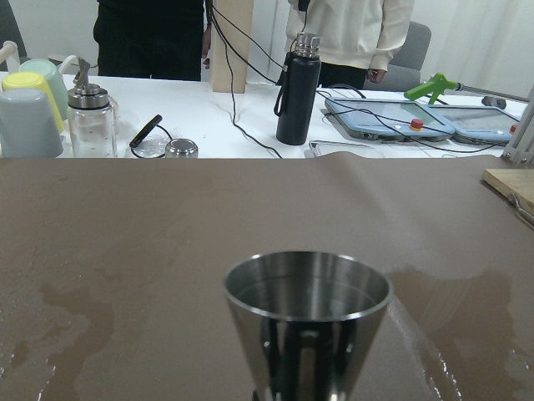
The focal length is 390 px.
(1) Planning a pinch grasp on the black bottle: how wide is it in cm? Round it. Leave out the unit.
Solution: 7
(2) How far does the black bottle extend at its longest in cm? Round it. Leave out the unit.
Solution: 23
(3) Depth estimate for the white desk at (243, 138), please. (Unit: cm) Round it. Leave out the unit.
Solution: 86
